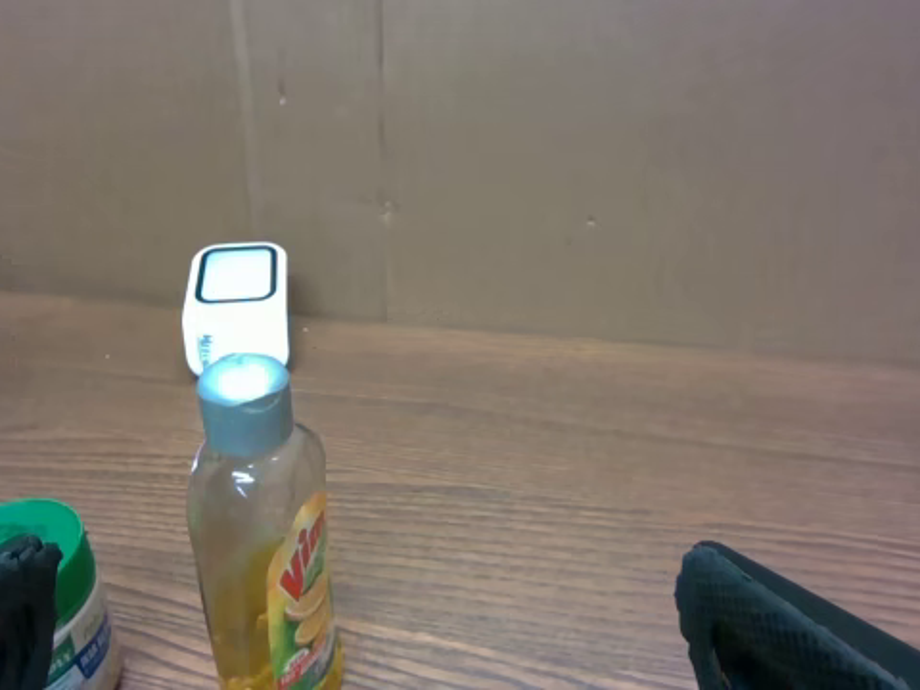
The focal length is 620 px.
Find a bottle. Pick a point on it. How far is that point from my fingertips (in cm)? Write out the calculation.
Where the fingertips would meet: pixel (380, 570), depth ≈ 9.5 cm
Bottle: pixel (257, 489), depth ≈ 21.1 cm
Forward = object depth - fingertip depth = 21.1 - 9.5 = 11.6 cm
Right of the fingertips ≈ -4.2 cm
Down from the fingertips ≈ 1.5 cm
Distance = sqrt(forward^2 + right^2 + down^2) = sqrt(11.6^2 + (-4.2)^2 + 1.5^2) = 12.4 cm
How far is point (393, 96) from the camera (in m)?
0.567
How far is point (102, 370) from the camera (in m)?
0.574
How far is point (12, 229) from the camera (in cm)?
76.1
